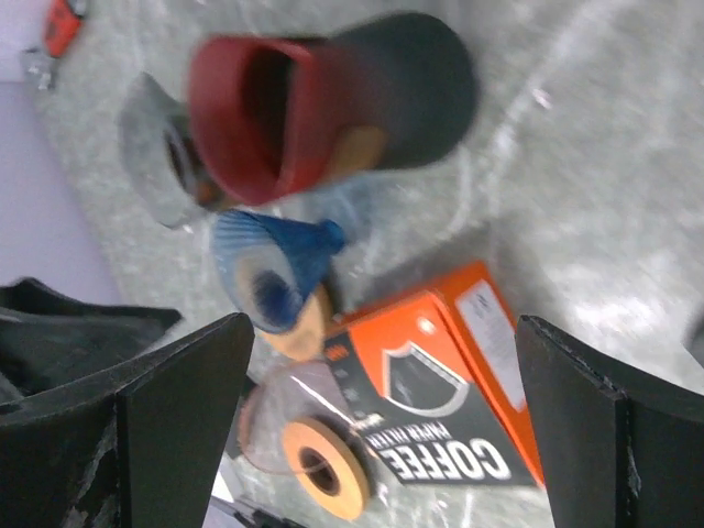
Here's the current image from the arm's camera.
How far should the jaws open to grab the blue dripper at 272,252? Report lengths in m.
approx. 0.080m
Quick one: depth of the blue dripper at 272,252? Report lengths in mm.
approx. 325mm
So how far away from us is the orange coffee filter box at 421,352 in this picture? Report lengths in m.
approx. 0.290m
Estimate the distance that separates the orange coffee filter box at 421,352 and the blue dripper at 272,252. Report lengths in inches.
approx. 4.8in
